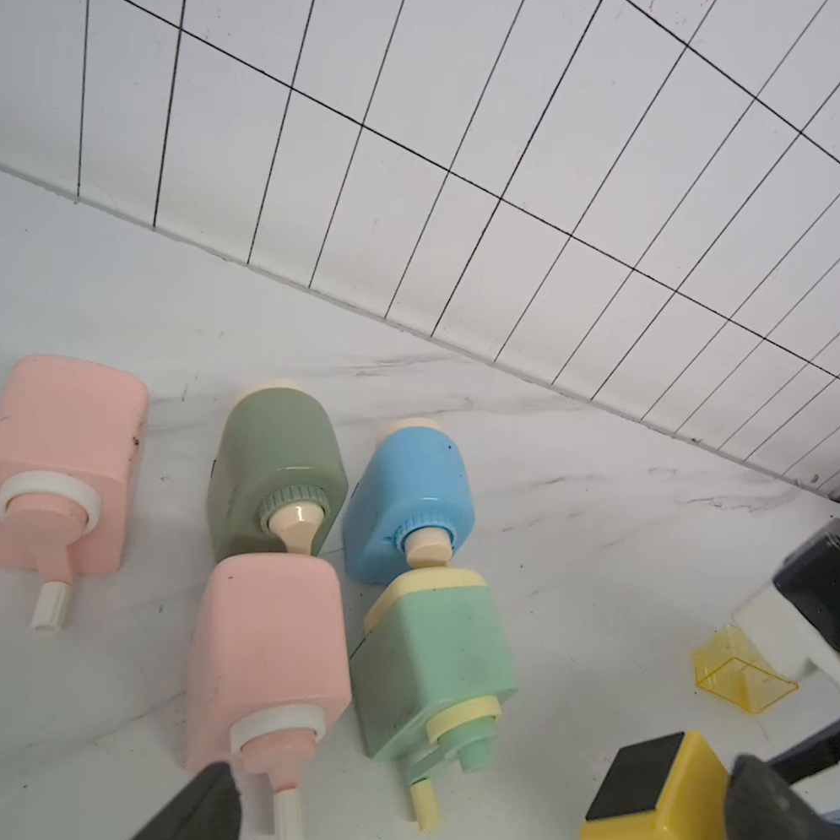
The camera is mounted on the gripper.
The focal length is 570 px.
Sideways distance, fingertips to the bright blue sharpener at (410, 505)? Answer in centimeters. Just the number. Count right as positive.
-2.5
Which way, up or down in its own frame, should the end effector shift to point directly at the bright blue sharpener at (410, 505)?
down
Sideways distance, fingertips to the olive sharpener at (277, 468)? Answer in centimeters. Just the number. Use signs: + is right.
-8.6
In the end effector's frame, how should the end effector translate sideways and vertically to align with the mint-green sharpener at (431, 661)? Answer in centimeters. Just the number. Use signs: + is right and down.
[-1.2, 10.0]
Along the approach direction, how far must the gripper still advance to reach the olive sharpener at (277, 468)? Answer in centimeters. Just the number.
17.7
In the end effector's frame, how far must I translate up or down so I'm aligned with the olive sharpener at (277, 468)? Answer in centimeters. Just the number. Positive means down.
3.8
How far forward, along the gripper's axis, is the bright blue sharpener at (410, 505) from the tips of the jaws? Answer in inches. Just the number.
7.8
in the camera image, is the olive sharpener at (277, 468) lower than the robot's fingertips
no
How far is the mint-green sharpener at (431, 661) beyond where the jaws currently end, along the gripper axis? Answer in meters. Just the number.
0.125
